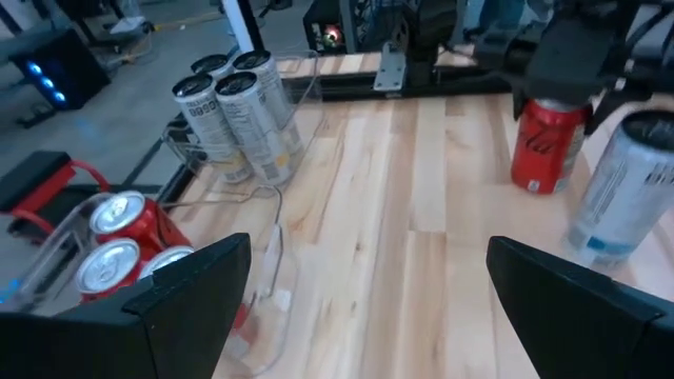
Can you measure the red soda can at (108,270) to the silver can at (239,93) (mm)? Just the number.
Answer:
232
Looking at the silver can at (239,93), how wide is it (mm)? Just the number.
Answer:
53
Need to know how long the silver can at (239,93) is before moving on. I need it in mm. Just the number.
Answer:
160
What depth would a depth sensor at the camera report for the silver can at (239,93) (mm)? Just the number.
Answer:
405
